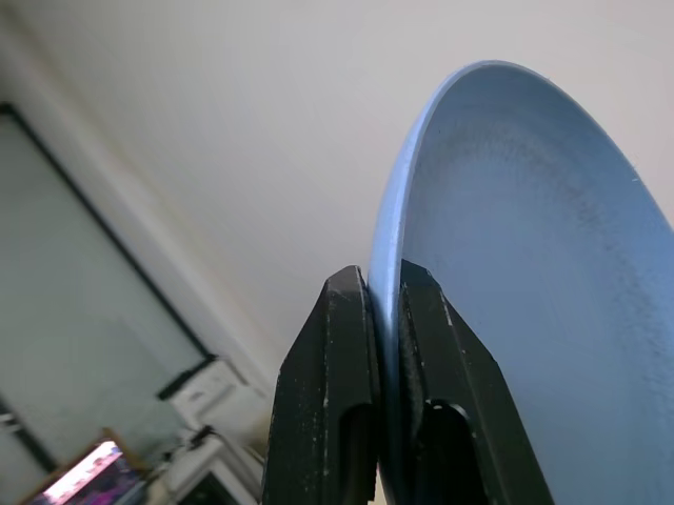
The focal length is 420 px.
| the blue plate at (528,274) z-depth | 16.0 centimetres |
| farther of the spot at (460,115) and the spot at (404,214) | The spot at (460,115) |
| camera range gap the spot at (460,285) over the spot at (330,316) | 5.8 centimetres |
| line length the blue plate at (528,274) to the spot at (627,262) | 7.3 centimetres |
